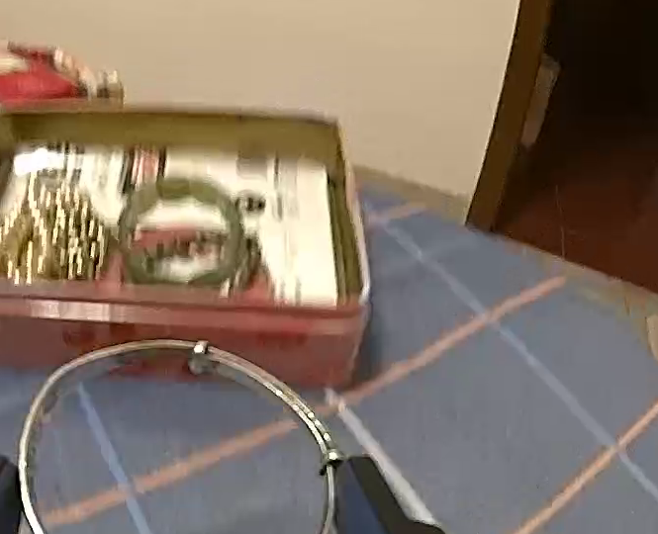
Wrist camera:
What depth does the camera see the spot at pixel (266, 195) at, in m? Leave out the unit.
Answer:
0.338
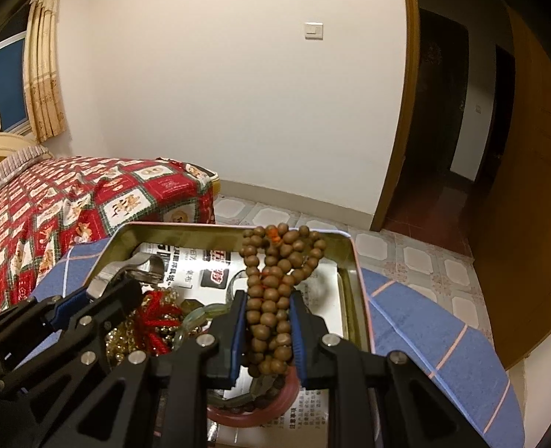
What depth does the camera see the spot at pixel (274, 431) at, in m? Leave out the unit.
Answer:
0.093
